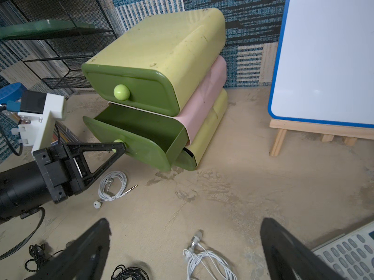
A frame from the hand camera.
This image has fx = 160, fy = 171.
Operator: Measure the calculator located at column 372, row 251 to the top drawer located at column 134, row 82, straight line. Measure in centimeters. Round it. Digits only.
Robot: 40
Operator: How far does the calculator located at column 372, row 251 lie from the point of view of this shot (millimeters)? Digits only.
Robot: 215
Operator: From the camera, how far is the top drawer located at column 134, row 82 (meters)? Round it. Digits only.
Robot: 0.23
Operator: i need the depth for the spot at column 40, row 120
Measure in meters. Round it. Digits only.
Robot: 0.22
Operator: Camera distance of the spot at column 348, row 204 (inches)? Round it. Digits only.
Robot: 10
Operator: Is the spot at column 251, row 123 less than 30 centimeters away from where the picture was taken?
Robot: No.
